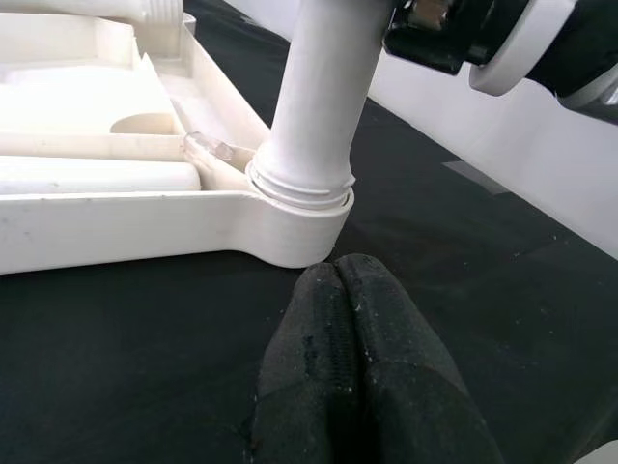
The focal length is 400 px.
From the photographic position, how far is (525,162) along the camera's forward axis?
396 mm

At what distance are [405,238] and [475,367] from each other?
101 millimetres

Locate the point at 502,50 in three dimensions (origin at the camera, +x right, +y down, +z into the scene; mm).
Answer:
(61, -59, 129)

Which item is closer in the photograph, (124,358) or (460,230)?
(124,358)

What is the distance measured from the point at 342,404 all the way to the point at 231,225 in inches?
6.19

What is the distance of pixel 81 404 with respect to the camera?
13.8 centimetres

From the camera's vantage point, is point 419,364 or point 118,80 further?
point 118,80

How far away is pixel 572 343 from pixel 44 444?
25.9cm

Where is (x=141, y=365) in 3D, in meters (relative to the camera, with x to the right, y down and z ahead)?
(-0.066, 0.051, 0.154)

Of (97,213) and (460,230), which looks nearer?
(97,213)

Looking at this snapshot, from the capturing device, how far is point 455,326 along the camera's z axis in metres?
0.22

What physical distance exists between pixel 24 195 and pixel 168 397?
9.5 cm

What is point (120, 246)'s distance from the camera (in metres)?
0.18

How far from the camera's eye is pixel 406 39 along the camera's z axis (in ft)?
0.47

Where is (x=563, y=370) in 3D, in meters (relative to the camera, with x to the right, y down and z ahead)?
(0.133, 0.073, 0.214)

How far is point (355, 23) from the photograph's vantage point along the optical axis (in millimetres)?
147

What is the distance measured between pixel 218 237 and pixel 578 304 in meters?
0.24

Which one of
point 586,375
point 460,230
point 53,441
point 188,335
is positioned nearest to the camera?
point 53,441

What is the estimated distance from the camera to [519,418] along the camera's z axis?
0.18 m

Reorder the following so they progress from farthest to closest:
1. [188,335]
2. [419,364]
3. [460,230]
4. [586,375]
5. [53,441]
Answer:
[460,230], [586,375], [188,335], [53,441], [419,364]

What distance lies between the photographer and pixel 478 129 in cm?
42.9

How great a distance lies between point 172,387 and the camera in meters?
0.15

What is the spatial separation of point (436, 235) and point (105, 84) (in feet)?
0.92
